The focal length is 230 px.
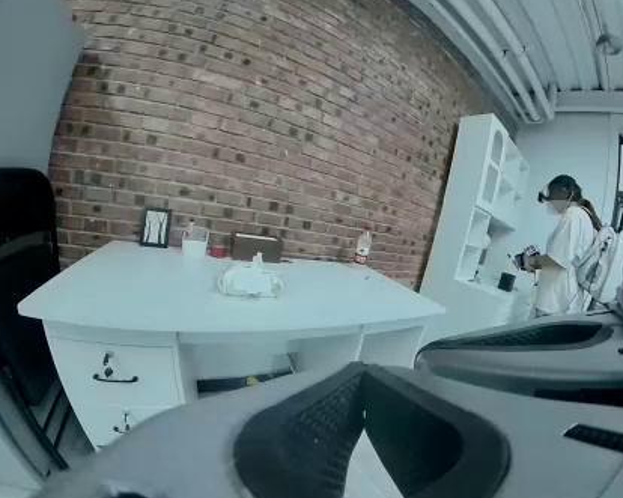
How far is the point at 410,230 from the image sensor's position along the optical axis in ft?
4.494

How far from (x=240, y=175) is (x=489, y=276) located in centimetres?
202.0

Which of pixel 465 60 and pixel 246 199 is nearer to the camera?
pixel 246 199

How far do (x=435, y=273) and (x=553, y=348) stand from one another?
1.499 m

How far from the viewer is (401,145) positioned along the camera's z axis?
119.3 cm

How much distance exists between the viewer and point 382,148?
3.770 ft

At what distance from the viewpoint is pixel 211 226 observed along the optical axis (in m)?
0.936

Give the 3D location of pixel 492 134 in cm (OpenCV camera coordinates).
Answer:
(112.4, -76.3, 107.4)

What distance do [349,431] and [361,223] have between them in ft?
3.864

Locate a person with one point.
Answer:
(572, 249)

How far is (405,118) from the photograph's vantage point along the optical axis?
3.797ft

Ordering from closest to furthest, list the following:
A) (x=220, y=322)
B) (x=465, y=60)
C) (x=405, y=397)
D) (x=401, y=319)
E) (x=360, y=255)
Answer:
1. (x=405, y=397)
2. (x=220, y=322)
3. (x=401, y=319)
4. (x=360, y=255)
5. (x=465, y=60)

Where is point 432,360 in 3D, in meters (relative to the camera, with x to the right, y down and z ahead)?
(0.053, 0.052, 0.087)

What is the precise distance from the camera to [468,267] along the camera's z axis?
126.4 cm

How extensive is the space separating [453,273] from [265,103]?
4.536 feet

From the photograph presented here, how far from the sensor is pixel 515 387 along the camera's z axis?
0.051 metres

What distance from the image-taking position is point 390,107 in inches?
43.43

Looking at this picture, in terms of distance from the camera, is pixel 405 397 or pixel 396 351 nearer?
pixel 405 397
